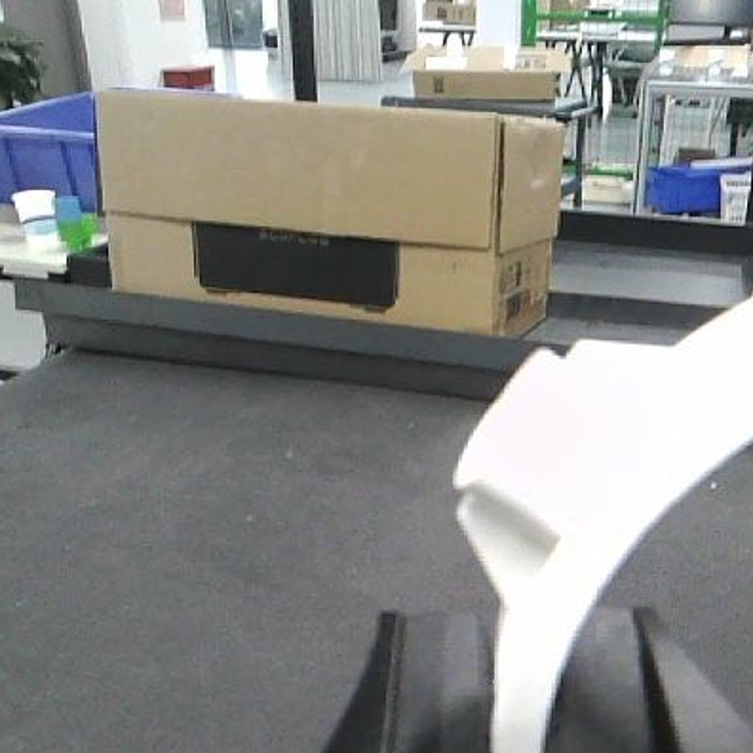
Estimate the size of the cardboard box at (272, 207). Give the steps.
Physical span: about 53.0 cm
Edges: (104, 196), (555, 228)
Span in pixels = sqrt((555 - 104)^2 + (228 - 196)^2) = 452 px
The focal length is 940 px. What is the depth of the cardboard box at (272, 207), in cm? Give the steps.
Distance = focal length * physical span / span in pixels = 940 * 53.0 / 452 = 110.2 cm
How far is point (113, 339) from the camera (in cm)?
114.0
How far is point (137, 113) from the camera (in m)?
1.050
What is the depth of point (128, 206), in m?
1.089
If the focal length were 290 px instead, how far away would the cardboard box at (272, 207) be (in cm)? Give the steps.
Distance = focal length * physical span / span in pixels = 290 * 53.0 / 452 = 34.0 cm
